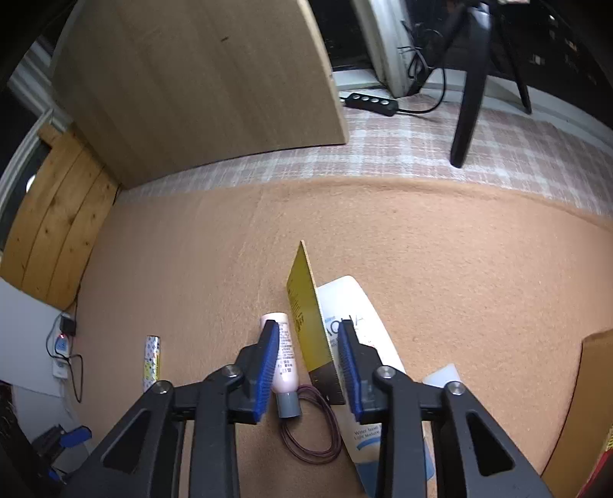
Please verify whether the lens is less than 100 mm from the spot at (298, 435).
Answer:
nope
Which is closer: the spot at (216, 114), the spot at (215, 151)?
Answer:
the spot at (216, 114)
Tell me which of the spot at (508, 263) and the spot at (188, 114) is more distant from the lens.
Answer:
the spot at (188, 114)
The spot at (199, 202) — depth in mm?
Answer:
269 mm
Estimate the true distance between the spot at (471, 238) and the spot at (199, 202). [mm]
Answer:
291 mm
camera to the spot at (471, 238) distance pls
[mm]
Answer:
140 mm
